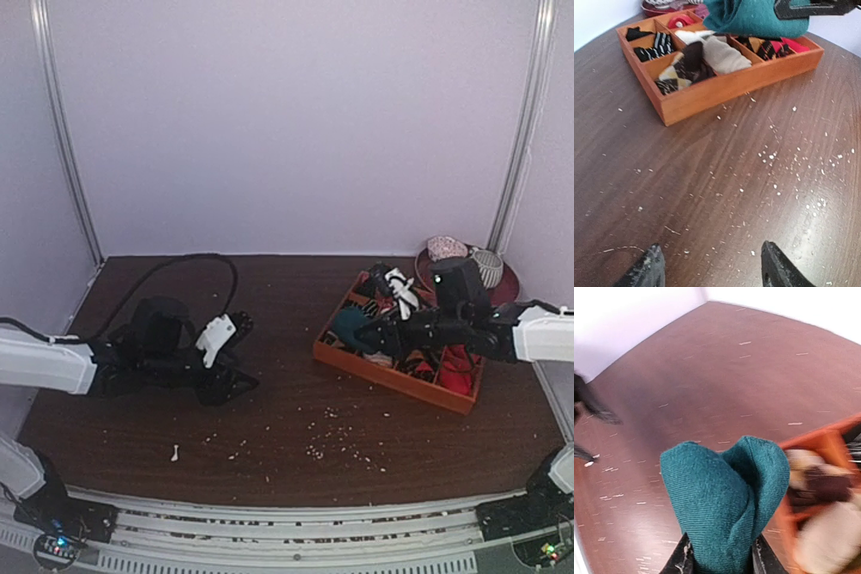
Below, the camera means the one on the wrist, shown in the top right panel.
1. Determine the vertical component, in the gripper camera image, of the rolls at (725, 56)'s offset from the gripper's pointing line.
a: 9.5 centimetres up
b: 9.5 centimetres down
a
2. Which way should the end effector shift to line up with the rolls at (725, 56), left or right?
a: right
b: left
a
3. Please tell me the depth of the rolls at (725, 56) as seen from the camera.
a: 13.0 centimetres
b: 26.8 centimetres
c: 6.3 centimetres
b
4. How should the TCP move, along its own three axes, to reach the tray at (693, 99)?
a: 2.6 centimetres left, 3.8 centimetres down, 19.6 centimetres forward
b: 2.6 centimetres left, 3.8 centimetres up, 19.6 centimetres forward
c: 2.6 centimetres right, 3.8 centimetres down, 19.6 centimetres forward
d: 2.6 centimetres right, 3.8 centimetres up, 19.6 centimetres forward
b
